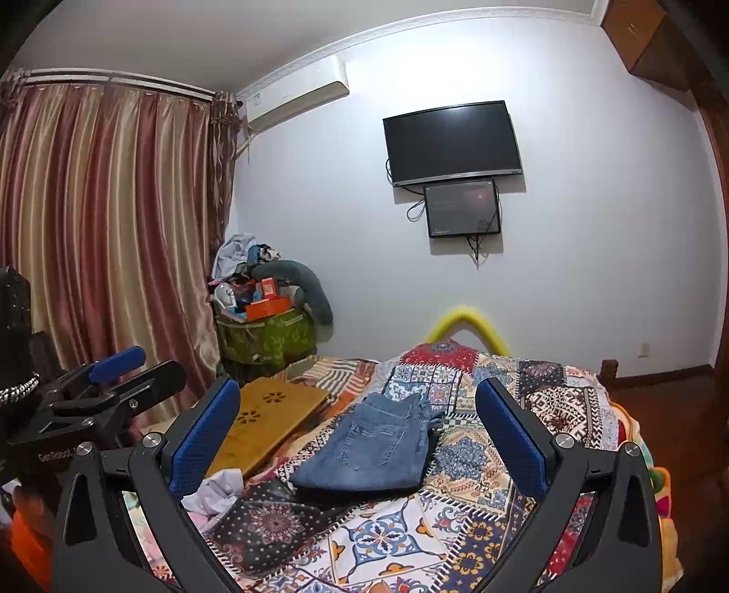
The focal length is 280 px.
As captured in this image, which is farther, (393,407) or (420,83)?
(420,83)

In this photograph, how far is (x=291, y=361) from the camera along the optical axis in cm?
168.8

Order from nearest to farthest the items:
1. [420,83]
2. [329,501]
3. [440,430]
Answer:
[329,501] → [440,430] → [420,83]

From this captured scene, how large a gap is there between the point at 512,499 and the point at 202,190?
2285 mm

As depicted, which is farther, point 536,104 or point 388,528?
point 536,104

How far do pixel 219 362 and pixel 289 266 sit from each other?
78.7 cm

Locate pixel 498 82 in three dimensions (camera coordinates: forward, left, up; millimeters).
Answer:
(1101, -829, 1279)

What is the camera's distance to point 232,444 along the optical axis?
2.138ft

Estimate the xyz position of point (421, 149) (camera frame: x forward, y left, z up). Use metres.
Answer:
(1.360, -0.363, 0.844)

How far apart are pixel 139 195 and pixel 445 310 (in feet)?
6.557

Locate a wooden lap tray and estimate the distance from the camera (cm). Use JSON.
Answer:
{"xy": [269, 420], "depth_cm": 77.4}

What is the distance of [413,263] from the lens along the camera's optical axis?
160.2 cm

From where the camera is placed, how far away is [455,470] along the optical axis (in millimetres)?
410

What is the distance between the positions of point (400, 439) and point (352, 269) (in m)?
1.382

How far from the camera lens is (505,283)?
1.394 metres

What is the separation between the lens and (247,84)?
5.531 feet

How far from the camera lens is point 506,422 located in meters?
0.083

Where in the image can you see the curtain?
(105, 256)

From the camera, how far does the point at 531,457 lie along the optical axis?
0.064 m
